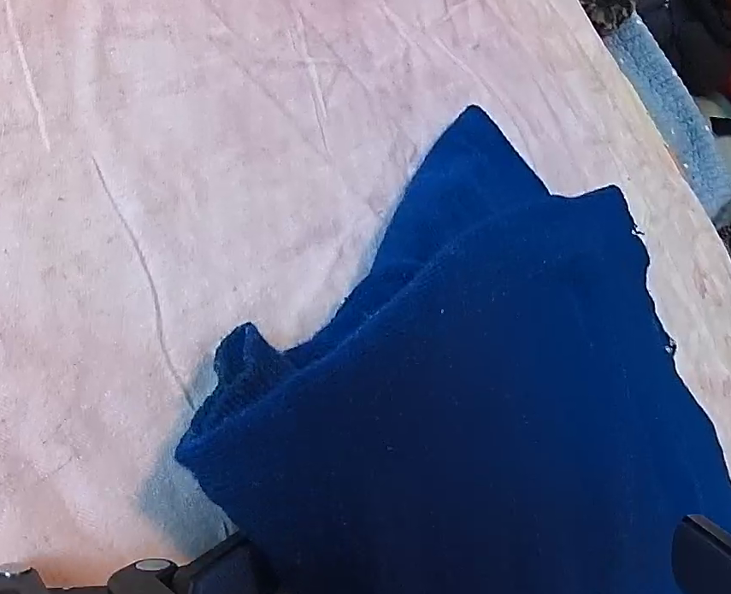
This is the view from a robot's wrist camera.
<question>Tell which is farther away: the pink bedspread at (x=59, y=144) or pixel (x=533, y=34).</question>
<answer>pixel (x=533, y=34)</answer>
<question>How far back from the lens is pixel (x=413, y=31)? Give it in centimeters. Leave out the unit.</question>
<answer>29</answer>
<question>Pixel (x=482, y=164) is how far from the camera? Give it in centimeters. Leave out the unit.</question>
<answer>26</answer>
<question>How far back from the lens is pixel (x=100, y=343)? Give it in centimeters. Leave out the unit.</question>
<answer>14</answer>
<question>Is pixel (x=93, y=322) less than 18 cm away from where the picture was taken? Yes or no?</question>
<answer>Yes</answer>
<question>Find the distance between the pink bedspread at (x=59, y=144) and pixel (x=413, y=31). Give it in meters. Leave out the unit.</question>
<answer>0.20</answer>
